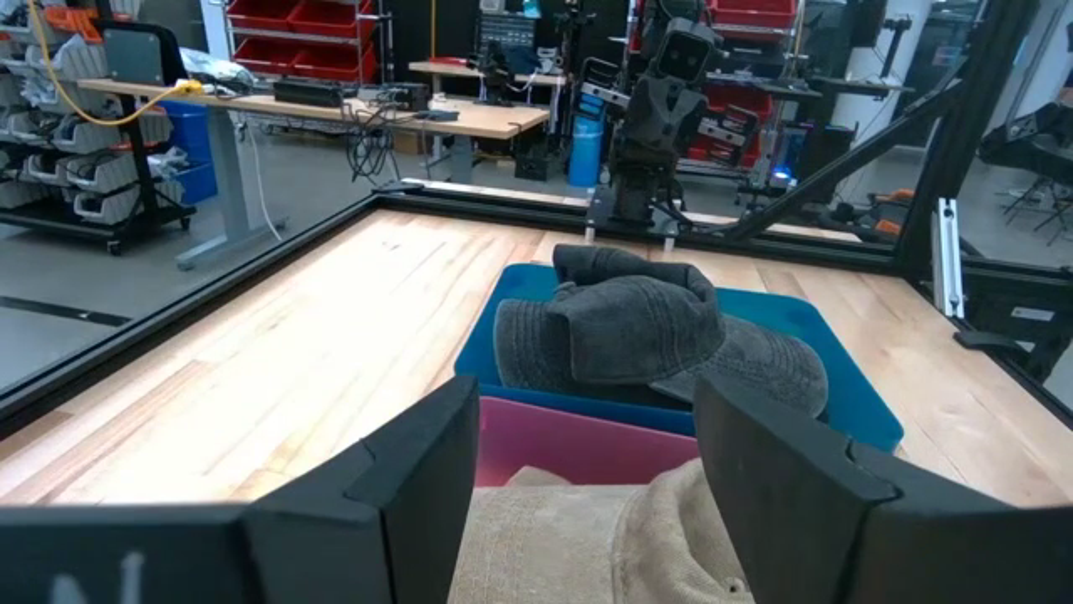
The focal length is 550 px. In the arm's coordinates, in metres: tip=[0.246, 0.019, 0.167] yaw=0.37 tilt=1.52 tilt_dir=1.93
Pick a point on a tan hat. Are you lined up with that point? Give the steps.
Tan hat: pixel (636, 537)
Going straight down, the gripper lands: below the picture
Error right in the picture ≈ 0.041 m
Error up in the picture ≈ 0.078 m
Picture right, in the arm's axes = (cos(yaw), sin(yaw)) = (cos(0.37), sin(0.37)) = (0.932, 0.362)
Picture up, in the arm's axes = (-sin(yaw), cos(yaw)) = (-0.362, 0.932)
Move = error right × picture right + error up × picture up = 0.041 × (0.932, 0.362) + 0.078 × (-0.362, 0.932) = (0.010, 0.088) m
New position = tip + move = (0.246, 0.019) + (0.010, 0.088) = (0.256, 0.107) m
Length of the move = √(0.010² + 0.088²) = 0.089 m
Lined up (within 0.02 m)? 0.089 ≥ 0.02, so no
